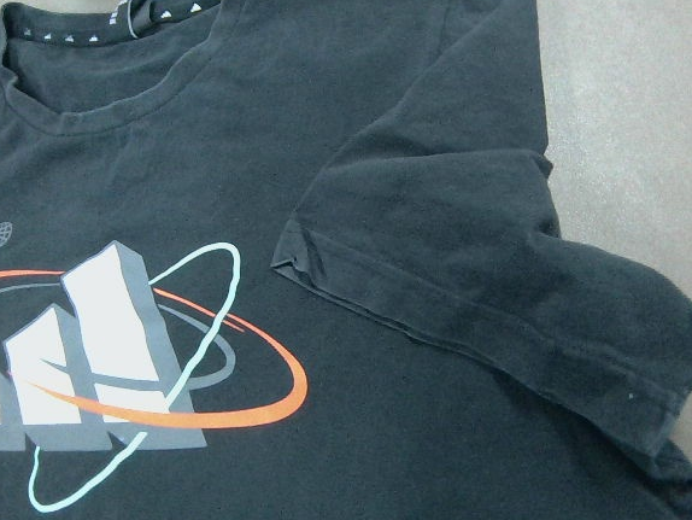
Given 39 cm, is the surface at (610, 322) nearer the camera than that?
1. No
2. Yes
2.
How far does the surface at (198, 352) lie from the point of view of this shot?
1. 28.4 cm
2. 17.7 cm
1.
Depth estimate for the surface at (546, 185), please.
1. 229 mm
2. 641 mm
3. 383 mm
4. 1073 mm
1.
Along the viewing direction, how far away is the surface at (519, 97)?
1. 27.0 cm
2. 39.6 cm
1.
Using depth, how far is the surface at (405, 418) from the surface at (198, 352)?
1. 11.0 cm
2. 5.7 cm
1.
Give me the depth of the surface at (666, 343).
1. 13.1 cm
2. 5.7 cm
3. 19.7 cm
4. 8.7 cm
3.
